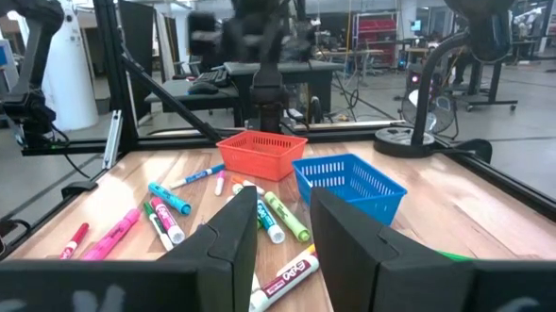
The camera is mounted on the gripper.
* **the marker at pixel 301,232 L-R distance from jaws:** right by 4.7 centimeters
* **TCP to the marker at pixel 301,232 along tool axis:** 23.1 centimeters
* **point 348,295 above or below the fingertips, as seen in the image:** below
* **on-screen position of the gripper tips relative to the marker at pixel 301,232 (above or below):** above
